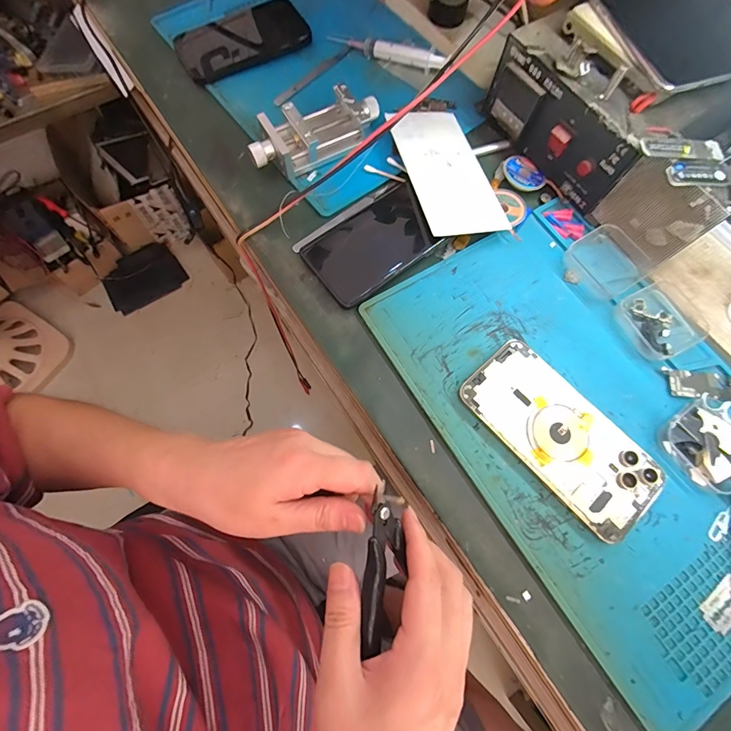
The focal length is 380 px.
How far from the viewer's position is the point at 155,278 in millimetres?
1172

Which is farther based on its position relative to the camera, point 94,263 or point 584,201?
point 94,263

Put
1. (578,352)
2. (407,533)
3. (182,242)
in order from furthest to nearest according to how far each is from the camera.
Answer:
(182,242)
(578,352)
(407,533)

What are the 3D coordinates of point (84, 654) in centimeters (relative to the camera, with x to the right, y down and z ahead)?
(-14.3, 14.8, 19.5)

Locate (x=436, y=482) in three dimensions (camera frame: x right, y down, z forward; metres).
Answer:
(0.056, 0.092, 0.299)

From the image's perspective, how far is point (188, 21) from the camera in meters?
0.459

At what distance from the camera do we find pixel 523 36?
0.339 metres

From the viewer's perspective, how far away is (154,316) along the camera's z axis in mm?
1154

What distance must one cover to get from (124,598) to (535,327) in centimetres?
36.7

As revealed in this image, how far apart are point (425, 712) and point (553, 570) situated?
143 millimetres

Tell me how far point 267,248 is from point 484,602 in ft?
1.405

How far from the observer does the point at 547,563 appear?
28.1cm

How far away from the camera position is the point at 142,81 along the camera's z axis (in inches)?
16.71

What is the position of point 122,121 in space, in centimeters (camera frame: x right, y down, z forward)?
(-71.8, -72.2, 112.6)

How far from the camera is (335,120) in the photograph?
0.395 m

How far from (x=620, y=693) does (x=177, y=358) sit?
3.774 ft

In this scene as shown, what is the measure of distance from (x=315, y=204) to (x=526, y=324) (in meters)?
0.229

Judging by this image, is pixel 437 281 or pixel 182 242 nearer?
pixel 437 281

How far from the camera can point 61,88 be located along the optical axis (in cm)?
70.5

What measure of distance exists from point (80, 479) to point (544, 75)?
52.1cm

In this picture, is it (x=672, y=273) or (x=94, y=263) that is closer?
(x=672, y=273)

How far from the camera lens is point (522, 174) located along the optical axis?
0.387 m

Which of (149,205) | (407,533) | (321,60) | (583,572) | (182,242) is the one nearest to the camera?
(407,533)
